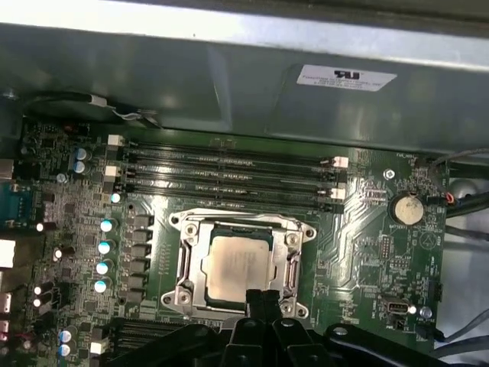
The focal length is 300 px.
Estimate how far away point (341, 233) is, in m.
0.212
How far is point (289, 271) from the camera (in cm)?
20.5
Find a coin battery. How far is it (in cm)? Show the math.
Pixel: (404, 208)
Opposite edges: (392, 217), (422, 202)
Apparent span = √((422 - 392)² + (217 - 202)²) = 34 px
True span ≈ 2.3 cm
Distance = focal length · true span / apparent span = 300 · 2.3 / 34 = 20.3 cm
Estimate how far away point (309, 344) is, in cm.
9.7
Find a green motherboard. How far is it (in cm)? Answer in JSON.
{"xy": [367, 252], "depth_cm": 21.2}
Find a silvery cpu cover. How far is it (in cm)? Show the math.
Pixel: (192, 264)
Opposite edges: (178, 262), (298, 272)
Apparent span = √((298 - 178)² + (272 - 262)²) = 120 px
True span ≈ 8.2 cm
Distance = focal length · true span / apparent span = 300 · 8.2 / 120 = 20.5 cm
